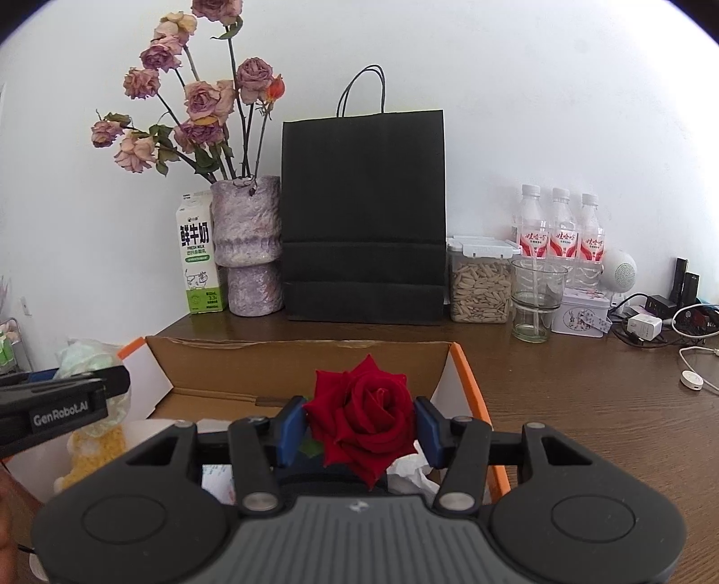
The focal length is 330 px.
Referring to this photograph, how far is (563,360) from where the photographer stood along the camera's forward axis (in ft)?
1.295

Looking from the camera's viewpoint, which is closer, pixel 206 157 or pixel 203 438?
pixel 203 438

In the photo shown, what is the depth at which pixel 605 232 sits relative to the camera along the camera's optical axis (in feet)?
1.684

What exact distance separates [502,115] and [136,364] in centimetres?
67.8

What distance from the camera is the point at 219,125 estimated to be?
399mm

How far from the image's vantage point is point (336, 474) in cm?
17.7

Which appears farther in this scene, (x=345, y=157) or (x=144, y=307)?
(x=144, y=307)

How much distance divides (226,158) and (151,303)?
1.621ft

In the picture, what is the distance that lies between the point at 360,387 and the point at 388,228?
0.398m

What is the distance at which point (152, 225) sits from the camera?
67.6 centimetres

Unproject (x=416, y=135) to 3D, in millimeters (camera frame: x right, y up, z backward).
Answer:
(82, 275, -426)

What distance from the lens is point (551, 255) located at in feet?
1.680

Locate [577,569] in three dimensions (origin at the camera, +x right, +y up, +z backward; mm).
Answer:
(33, -38, -32)

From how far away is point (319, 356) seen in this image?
1.017ft

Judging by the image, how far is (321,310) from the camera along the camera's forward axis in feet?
1.807

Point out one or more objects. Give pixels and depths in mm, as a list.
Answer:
- jar [481,282]: 496 mm
- tin [582,314]: 450 mm
- wad [85,355]: 164 mm
- box [297,364]: 316 mm
- white speaker [622,270]: 476 mm
- carton [199,261]: 580 mm

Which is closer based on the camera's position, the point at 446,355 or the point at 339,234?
the point at 446,355

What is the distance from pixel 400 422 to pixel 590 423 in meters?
0.272
